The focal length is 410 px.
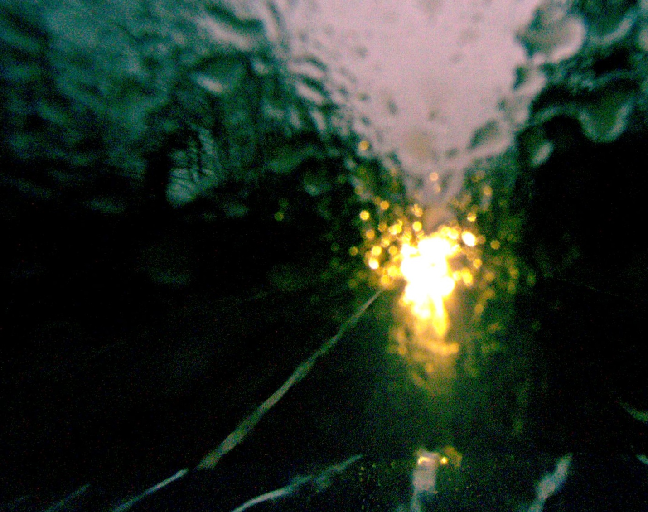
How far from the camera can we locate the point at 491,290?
11963mm

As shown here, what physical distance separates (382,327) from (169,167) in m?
11.1

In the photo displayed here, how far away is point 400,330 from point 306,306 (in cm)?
431

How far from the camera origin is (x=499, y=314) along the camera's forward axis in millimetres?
8264

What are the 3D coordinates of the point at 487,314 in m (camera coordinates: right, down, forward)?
(3.42, 1.28, 8.36)

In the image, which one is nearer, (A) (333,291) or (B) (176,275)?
(A) (333,291)

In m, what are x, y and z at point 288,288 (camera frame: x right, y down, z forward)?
(-1.29, 1.24, 16.55)

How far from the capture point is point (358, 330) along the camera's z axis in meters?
8.00

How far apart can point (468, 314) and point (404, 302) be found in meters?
2.76

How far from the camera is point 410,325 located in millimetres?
8084

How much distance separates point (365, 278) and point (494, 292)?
808 centimetres

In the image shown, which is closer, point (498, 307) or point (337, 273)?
point (498, 307)

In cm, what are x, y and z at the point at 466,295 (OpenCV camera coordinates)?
(397, 114, 1121)

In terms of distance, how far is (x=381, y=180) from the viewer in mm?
76436

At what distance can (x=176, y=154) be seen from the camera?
52.6 ft

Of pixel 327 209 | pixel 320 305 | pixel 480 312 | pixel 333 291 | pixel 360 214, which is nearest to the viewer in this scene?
pixel 480 312

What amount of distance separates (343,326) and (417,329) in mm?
1620

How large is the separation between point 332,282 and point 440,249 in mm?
18321

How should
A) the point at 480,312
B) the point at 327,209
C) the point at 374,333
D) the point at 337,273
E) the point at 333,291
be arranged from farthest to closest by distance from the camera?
the point at 327,209
the point at 337,273
the point at 333,291
the point at 480,312
the point at 374,333

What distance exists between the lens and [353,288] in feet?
49.7

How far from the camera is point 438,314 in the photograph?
8.90 metres

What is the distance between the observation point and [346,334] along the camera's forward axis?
7723 mm

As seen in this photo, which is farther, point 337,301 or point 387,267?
point 387,267
